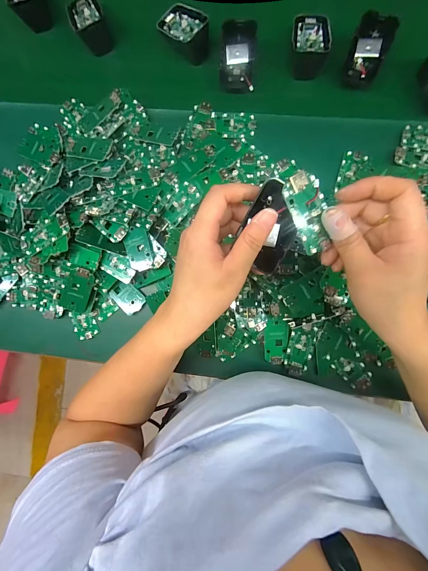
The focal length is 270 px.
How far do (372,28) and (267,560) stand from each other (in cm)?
50.9

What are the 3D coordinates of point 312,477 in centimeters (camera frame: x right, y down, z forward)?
(5.8, 11.2, 15.8)

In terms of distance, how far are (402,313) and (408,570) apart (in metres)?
0.143

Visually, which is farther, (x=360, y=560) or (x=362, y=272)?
(x=362, y=272)

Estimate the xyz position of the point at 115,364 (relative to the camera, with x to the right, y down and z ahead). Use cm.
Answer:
(-9.6, 7.6, 26.2)

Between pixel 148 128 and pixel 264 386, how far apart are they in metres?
0.342

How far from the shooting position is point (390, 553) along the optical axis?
0.147 meters

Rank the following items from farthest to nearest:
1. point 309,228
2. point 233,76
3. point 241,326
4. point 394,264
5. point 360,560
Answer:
point 233,76, point 241,326, point 309,228, point 394,264, point 360,560

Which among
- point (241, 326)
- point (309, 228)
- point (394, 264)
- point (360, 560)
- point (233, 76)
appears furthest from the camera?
point (233, 76)

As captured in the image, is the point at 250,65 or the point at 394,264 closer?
the point at 394,264

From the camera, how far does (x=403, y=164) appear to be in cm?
32.6

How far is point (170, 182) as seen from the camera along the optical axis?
12.90 inches

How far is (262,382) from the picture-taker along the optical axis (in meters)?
0.230

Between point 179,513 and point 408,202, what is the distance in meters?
0.235

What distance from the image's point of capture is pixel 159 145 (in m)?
0.345

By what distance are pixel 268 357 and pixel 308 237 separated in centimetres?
17.5

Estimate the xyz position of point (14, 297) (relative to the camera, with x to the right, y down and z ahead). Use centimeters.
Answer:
(-27.6, 1.7, 37.4)

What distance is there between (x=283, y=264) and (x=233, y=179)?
0.395 ft

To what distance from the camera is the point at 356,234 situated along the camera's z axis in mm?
204

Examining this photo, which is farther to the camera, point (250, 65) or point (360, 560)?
point (250, 65)

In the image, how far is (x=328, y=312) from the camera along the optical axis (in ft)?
1.054

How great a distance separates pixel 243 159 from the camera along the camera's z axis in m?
0.339

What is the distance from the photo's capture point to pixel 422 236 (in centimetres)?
18.2
